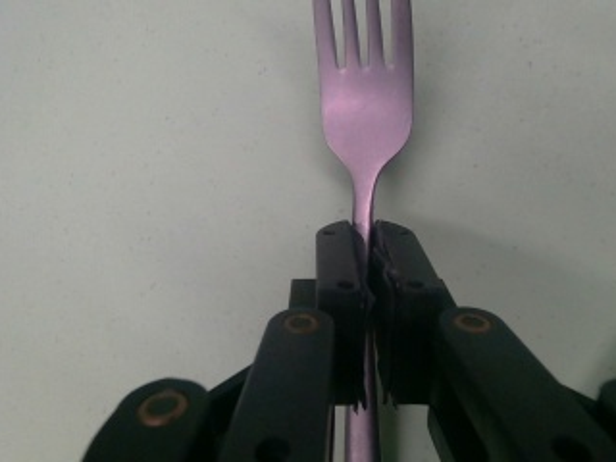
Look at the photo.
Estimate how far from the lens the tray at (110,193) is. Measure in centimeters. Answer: 14.6 cm
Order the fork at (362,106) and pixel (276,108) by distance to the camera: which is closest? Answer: the fork at (362,106)
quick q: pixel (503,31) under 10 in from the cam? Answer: yes
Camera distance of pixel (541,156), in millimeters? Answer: 109 mm
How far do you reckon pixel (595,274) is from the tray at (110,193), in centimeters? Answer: 15.0 cm
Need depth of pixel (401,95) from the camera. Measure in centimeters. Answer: 9.3 cm
